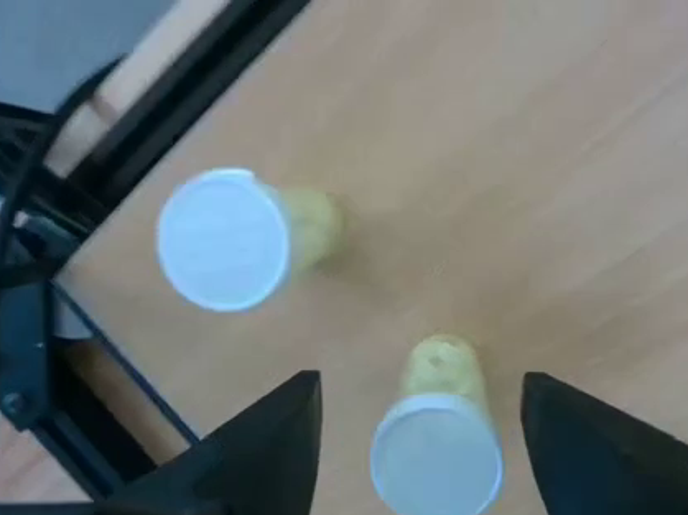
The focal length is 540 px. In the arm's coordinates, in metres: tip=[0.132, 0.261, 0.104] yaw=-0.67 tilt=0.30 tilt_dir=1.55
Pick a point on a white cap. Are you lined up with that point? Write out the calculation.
White cap: pixel (438, 471)
Going straight down, the gripper lands at: (424, 393)
Gap right in the picture ≈ 0.004 m
Gap up in the picture ≈ -0.013 m
Picture right, in the arm's axes = (cos(yaw), sin(yaw)) = (cos(-0.67), sin(-0.67)) = (0.784, -0.621)
Picture up, in the arm's axes = (-sin(yaw), cos(yaw)) = (0.621, 0.784)
Move = gap right × picture right + gap up × picture up = 0.004 × (0.784, -0.621) + (-0.013) × (0.621, 0.784) = (-0.005, -0.013) m
Goal = tip + move = (0.132, 0.261) + (-0.005, -0.013) = (0.127, 0.248) m
Length of the move = √((-0.005)² + (-0.013)²) = 0.014 m
Lined up (within 0.02 m)? 0.014 < 0.02, so yes
